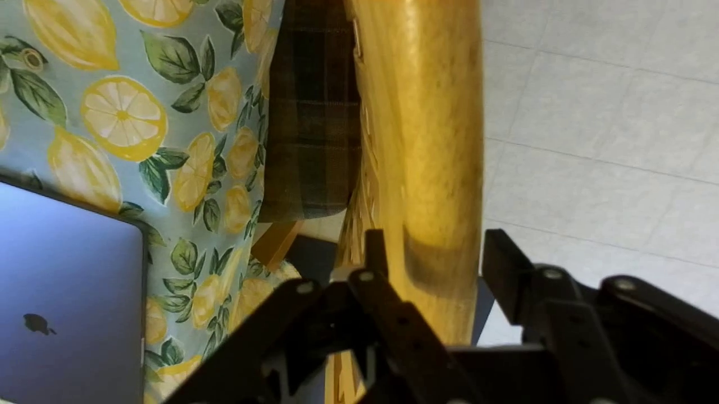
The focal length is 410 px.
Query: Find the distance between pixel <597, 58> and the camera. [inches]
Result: 40.3
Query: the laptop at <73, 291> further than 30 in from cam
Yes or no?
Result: no
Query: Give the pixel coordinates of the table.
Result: <67, 127>
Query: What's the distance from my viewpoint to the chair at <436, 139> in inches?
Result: 5.5
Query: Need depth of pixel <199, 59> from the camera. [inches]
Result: 14.7
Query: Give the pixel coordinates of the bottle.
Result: no bottle visible
